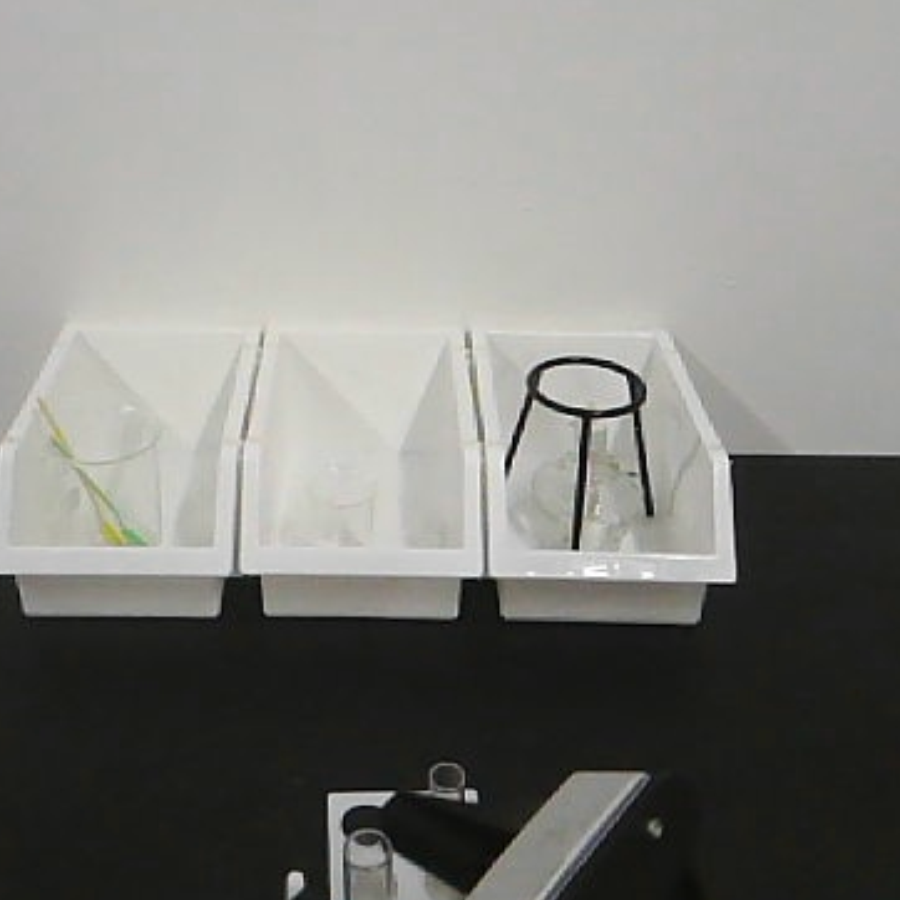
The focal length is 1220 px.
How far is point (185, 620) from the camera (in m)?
0.81
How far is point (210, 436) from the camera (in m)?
0.98
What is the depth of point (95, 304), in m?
0.95
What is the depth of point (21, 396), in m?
0.98
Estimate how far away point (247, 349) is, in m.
0.94
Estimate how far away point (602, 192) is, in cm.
90.4
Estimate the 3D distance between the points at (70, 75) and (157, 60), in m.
0.06
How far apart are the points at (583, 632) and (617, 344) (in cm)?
23.7
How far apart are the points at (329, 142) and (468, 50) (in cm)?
12.1
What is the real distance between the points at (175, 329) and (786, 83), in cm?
49.0
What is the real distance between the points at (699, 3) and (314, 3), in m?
0.27
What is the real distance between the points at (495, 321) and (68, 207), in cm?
33.6
